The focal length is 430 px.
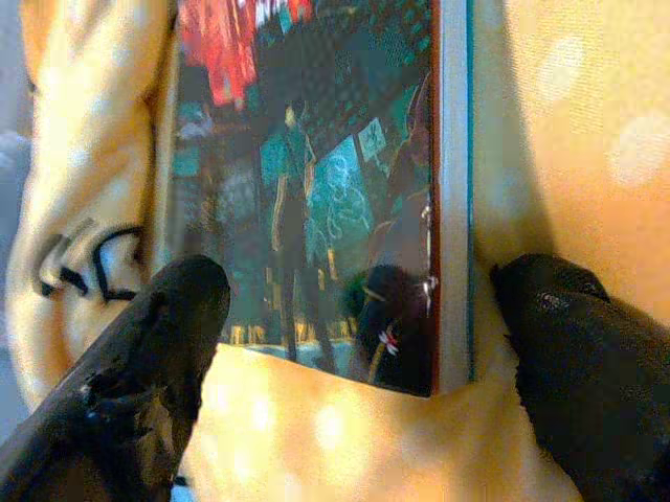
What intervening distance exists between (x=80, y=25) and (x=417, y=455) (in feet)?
0.882

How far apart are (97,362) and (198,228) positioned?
12.4cm

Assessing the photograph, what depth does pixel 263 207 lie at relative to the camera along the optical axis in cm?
14.3

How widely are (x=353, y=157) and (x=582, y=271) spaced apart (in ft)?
0.191

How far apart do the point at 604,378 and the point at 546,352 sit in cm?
1.4

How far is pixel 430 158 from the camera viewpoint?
91 millimetres

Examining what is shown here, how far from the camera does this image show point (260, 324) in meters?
0.141

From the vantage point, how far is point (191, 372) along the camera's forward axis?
2.96 inches

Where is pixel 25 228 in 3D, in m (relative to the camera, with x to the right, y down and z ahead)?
(-0.162, -0.011, 0.219)

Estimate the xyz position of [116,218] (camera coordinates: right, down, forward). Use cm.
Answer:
(-11.8, -1.7, 22.6)

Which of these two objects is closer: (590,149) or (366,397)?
(590,149)

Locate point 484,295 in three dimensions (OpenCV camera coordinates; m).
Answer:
(0.036, 0.011, 0.104)

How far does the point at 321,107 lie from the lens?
4.77 inches

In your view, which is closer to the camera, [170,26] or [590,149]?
[590,149]

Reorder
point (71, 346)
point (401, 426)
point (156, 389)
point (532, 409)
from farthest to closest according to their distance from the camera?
point (71, 346) > point (401, 426) > point (532, 409) > point (156, 389)

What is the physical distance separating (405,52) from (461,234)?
0.043 metres

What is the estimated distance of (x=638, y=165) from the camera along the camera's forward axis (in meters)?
0.079

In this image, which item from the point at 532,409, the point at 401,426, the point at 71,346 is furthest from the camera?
the point at 71,346

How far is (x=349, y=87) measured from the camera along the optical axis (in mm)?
111

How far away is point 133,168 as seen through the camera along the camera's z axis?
0.763 ft

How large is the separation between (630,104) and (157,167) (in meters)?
0.226

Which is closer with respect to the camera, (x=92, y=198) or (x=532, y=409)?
(x=532, y=409)

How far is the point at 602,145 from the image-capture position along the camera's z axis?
84 mm
